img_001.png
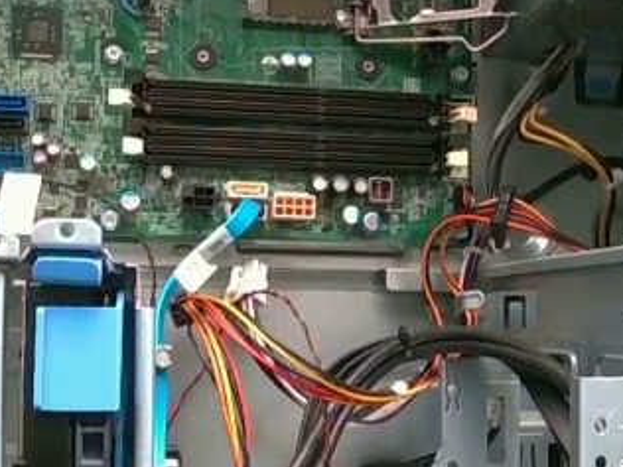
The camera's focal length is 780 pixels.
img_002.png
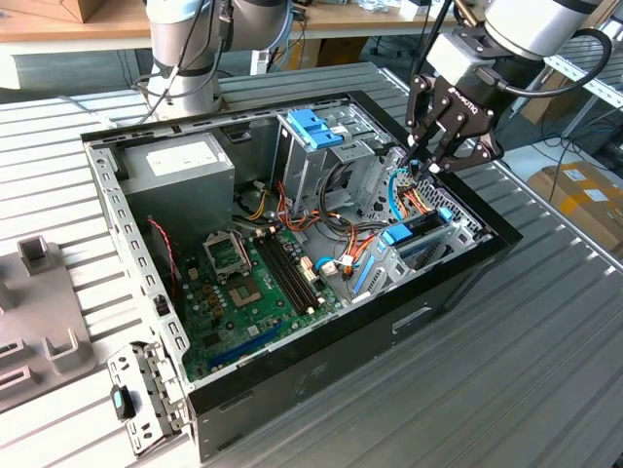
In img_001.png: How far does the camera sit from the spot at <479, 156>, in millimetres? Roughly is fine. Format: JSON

{"answer_mm": 376}

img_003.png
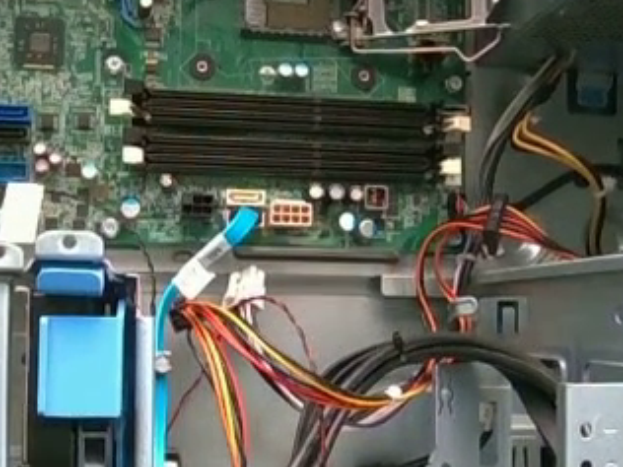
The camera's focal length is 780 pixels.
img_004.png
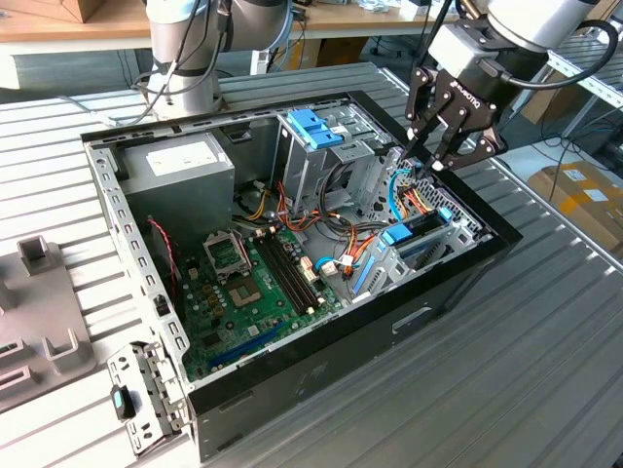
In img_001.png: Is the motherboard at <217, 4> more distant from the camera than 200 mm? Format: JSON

{"answer": true}

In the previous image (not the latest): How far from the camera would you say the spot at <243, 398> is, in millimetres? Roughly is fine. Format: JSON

{"answer_mm": 356}

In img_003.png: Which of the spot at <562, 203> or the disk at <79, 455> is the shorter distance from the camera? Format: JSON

{"answer": "disk at <79, 455>"}

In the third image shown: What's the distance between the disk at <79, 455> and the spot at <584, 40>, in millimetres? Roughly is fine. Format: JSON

{"answer_mm": 285}

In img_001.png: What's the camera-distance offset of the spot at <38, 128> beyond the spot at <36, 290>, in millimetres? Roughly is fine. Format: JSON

{"answer_mm": 138}

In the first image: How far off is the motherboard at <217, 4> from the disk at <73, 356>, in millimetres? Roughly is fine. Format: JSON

{"answer_mm": 211}

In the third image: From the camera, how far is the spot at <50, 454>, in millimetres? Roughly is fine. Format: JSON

{"answer_mm": 197}

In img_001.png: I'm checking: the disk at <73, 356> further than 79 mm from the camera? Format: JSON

{"answer": true}

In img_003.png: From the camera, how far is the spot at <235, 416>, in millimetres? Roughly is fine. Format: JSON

{"answer_mm": 288}

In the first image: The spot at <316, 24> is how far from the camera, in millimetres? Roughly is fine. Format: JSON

{"answer_mm": 361}

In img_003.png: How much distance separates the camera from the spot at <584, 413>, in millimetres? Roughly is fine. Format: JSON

{"answer_mm": 219}

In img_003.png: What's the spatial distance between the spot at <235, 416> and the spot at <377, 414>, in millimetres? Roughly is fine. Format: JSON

{"answer_mm": 83}

